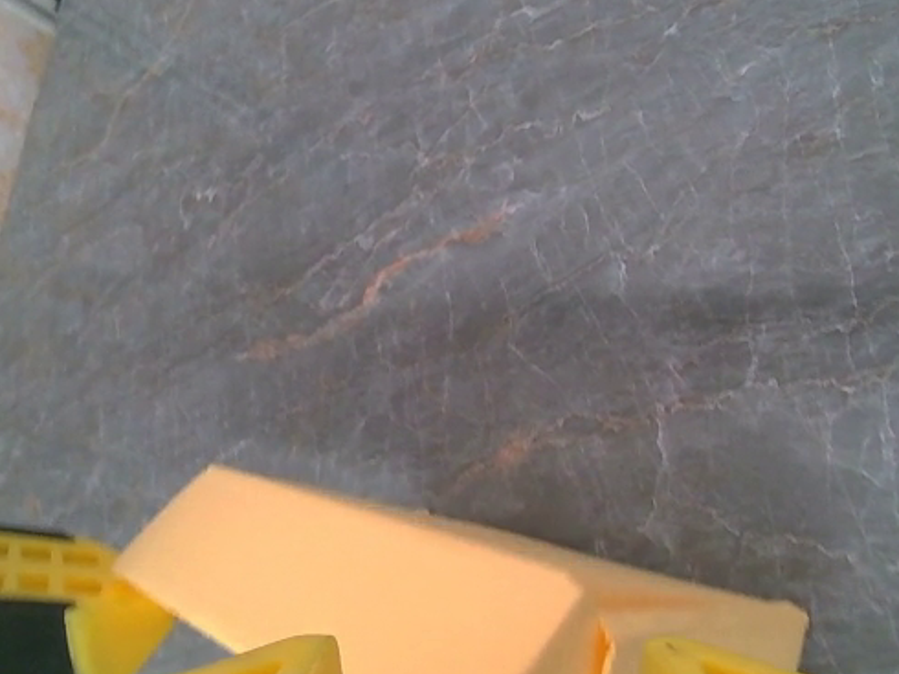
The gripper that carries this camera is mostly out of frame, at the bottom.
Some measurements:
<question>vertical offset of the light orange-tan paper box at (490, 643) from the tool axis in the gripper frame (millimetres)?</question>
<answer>23 millimeters down</answer>
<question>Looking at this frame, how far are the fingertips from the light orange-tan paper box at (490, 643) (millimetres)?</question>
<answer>35 millimeters</answer>
